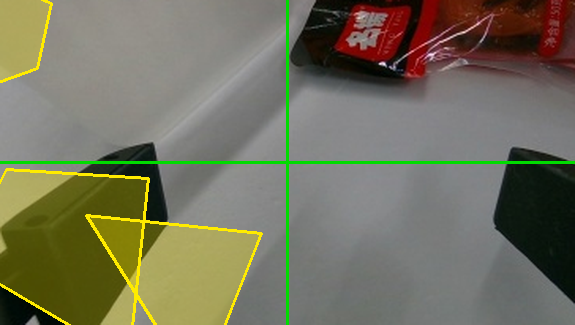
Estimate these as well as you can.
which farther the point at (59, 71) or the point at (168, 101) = The point at (168, 101)
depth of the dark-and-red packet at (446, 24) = 0.165 metres
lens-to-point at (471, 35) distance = 0.160 metres
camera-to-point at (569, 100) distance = 0.147 metres
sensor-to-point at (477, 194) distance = 0.133 metres
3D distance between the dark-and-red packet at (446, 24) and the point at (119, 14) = 0.145 metres
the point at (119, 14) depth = 0.125 metres
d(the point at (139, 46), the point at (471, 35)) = 0.149 metres
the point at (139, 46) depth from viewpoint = 0.138 metres
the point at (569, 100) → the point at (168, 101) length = 0.185 metres
